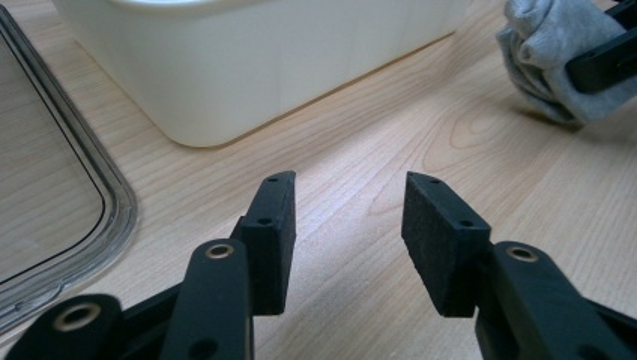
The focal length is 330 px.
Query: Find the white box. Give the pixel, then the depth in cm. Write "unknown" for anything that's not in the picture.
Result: (248, 60), 14.9 centimeters
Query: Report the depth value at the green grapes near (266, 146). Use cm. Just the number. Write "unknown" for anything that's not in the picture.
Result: unknown
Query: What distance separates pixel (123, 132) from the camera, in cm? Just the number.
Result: 17.9
